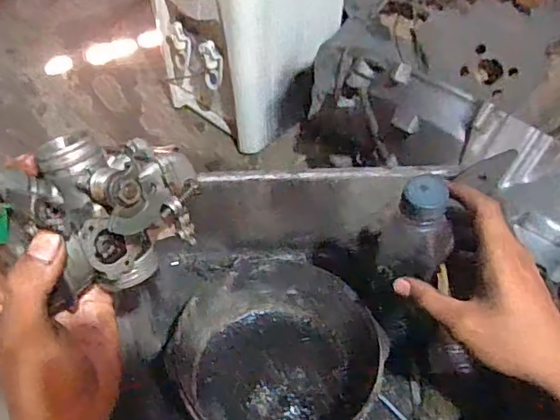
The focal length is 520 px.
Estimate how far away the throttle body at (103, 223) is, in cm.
28.9
